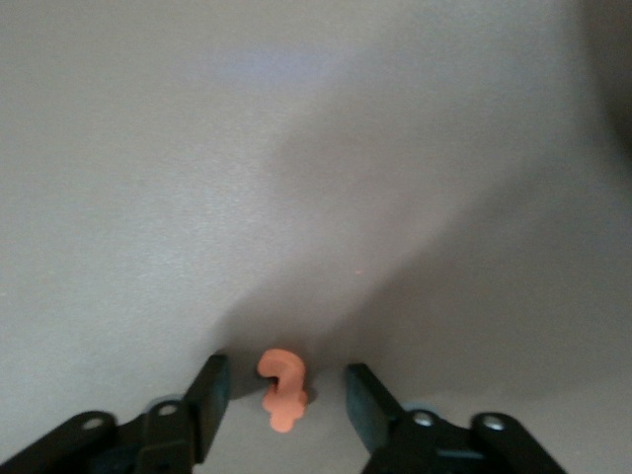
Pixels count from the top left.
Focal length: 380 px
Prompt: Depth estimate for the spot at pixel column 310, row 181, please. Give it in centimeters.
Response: approximately 13.8 cm

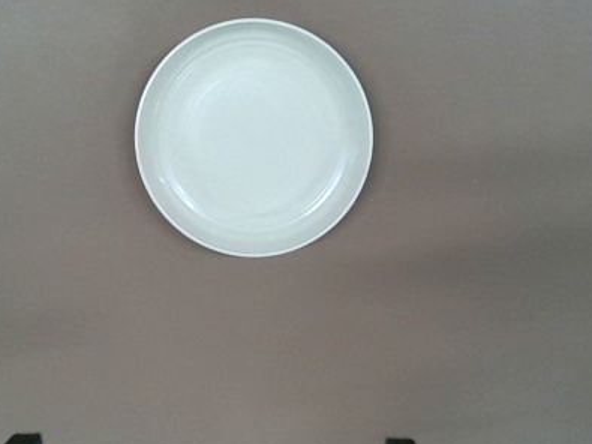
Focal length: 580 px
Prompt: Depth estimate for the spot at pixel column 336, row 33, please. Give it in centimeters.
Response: approximately 48.7 cm

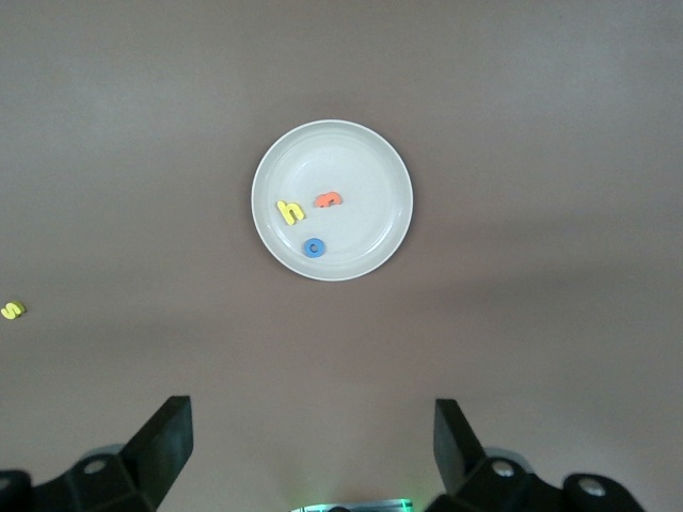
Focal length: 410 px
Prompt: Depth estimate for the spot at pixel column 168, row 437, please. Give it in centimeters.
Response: approximately 12.9 cm

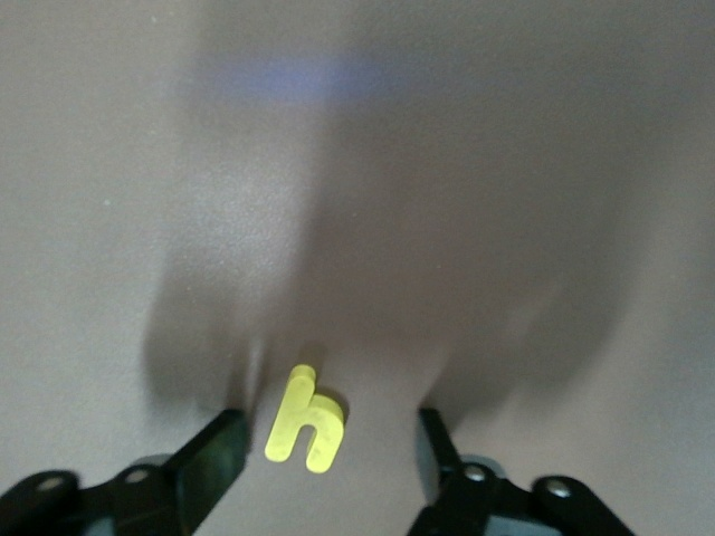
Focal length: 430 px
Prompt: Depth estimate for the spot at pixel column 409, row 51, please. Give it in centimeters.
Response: approximately 11.9 cm

